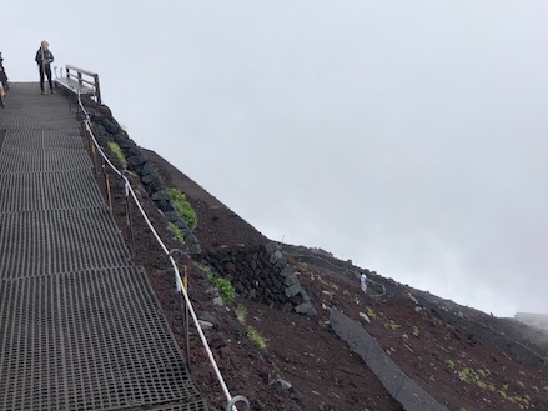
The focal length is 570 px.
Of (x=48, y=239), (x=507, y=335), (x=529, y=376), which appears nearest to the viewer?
(x=48, y=239)

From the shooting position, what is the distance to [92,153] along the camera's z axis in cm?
1443

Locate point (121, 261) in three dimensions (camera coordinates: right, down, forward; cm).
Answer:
(-230, 85, 889)

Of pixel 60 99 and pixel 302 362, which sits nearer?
pixel 302 362

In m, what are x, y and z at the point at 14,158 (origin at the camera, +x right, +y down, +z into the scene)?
(-6.22, -1.14, 14.16)

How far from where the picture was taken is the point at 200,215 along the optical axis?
16771mm

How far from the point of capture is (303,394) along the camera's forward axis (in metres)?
9.98

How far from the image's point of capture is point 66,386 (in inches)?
230

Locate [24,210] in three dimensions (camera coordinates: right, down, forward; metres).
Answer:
(-4.56, 0.09, 10.80)

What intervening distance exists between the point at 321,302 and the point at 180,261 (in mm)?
7436

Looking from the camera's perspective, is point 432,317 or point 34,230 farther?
point 432,317

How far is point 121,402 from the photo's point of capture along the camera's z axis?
222 inches

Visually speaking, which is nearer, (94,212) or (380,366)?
(94,212)

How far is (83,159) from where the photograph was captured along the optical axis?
1424 centimetres

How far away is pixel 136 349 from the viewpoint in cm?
653

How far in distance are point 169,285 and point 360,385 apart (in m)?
5.76

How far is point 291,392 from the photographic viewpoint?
7592 millimetres

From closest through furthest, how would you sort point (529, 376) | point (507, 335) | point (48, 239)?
point (48, 239) < point (529, 376) < point (507, 335)

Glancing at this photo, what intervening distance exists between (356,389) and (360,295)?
934 cm

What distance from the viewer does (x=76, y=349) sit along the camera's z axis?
6.53m

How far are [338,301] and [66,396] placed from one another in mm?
12534

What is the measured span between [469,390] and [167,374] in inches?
456

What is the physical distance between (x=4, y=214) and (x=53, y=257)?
2303 millimetres
